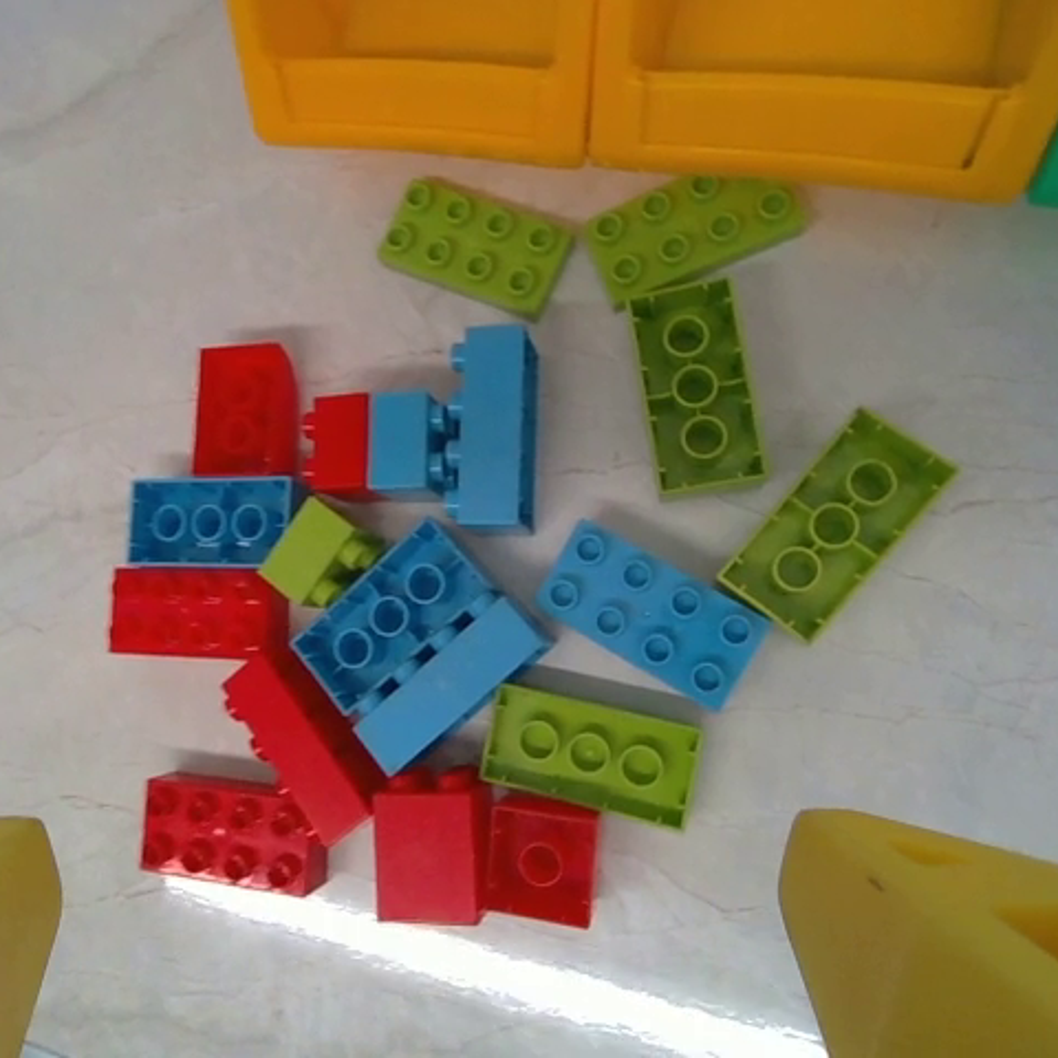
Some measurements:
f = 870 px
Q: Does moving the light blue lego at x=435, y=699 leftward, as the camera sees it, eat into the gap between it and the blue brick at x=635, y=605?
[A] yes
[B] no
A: B
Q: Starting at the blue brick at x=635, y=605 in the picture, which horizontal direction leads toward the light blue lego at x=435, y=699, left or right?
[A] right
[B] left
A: B
